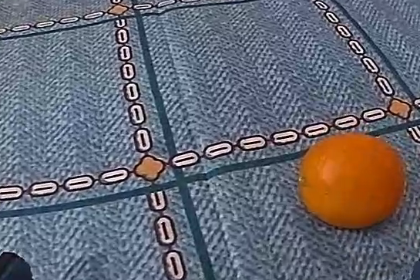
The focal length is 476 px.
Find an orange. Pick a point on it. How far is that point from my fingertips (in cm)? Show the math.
Where the fingertips would meet: at (216, 249), depth ≈ 13.1 cm
Orange: at (353, 179), depth ≈ 17.1 cm
Forward = object depth - fingertip depth = 17.1 - 13.1 = 4.0 cm
Right of the fingertips ≈ 5.1 cm
Down from the fingertips ≈ -1.5 cm
Straight-line distance = √(forward² + right² + down²) = √(4.0² + 5.1² + (-1.5)²) = 6.7 cm
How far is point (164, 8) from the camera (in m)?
0.293
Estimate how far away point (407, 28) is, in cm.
27.4
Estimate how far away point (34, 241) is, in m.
0.176
